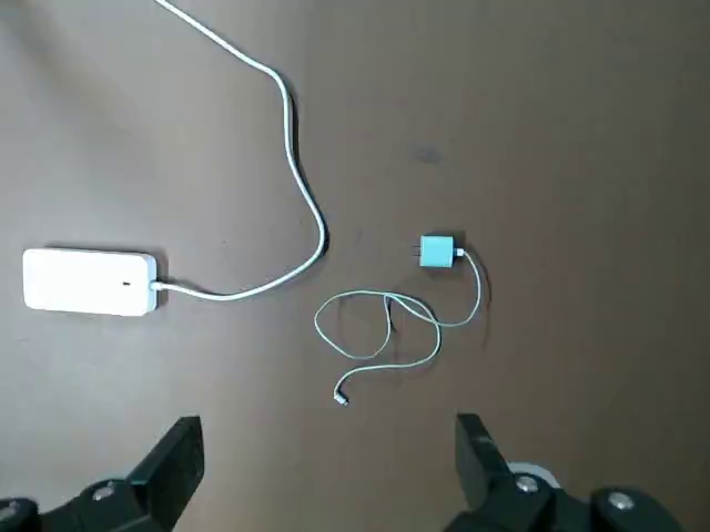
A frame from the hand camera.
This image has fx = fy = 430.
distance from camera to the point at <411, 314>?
628 millimeters
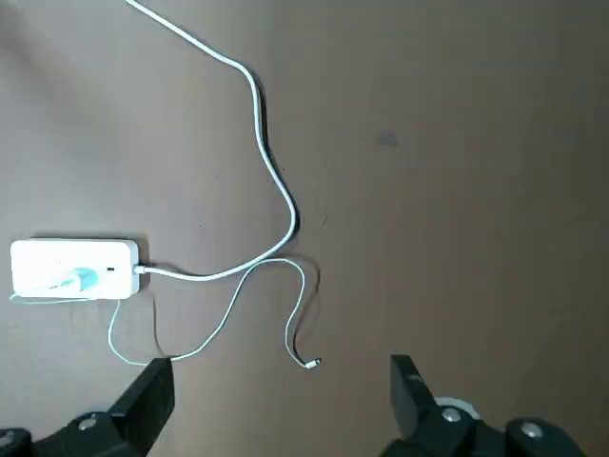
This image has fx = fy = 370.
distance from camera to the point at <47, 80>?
549 millimeters
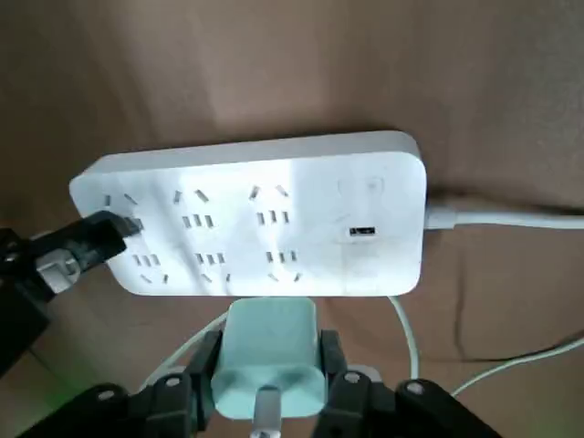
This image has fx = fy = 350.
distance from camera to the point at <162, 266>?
208 millimeters
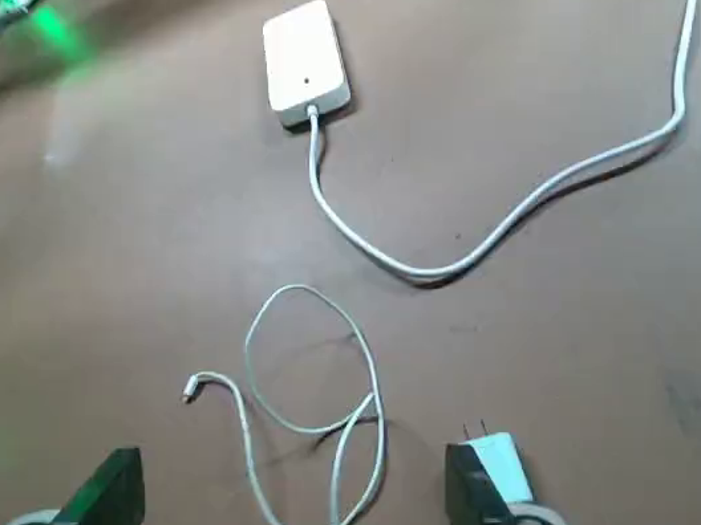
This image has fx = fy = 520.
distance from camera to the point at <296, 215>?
519 millimeters
